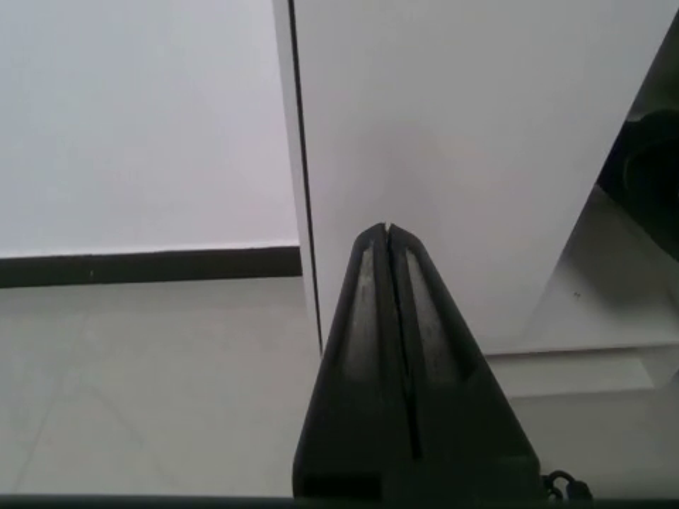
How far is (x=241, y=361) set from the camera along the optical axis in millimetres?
624

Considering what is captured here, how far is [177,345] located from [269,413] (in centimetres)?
16.7

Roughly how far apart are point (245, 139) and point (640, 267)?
516mm

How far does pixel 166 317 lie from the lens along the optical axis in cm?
66.7

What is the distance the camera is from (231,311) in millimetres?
671

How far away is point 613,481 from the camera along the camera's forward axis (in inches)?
20.73

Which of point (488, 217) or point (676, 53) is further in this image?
point (676, 53)

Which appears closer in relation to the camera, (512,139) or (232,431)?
(512,139)

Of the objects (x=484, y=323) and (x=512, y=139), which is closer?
(x=512, y=139)

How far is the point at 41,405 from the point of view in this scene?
594mm

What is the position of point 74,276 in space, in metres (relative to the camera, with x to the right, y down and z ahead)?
(-0.394, 0.033, 0.686)

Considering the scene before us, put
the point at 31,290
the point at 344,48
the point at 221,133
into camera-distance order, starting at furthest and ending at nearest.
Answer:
the point at 31,290, the point at 221,133, the point at 344,48

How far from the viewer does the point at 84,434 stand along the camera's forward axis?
1.869 feet

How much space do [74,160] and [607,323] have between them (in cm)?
66.9

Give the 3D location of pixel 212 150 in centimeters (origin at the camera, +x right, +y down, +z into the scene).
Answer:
(-15.6, -12.8, 57.2)

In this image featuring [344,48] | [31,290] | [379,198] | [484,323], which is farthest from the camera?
[31,290]

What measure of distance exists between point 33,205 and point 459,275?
22.13 inches

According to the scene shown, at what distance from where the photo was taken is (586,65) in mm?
273

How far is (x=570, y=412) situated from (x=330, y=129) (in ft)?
1.656

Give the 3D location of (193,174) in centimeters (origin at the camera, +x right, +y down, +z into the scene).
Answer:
(-18.8, -10.2, 59.3)

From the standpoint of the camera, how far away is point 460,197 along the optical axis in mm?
338

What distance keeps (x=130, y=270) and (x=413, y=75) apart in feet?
1.826

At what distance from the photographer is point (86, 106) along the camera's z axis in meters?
0.529
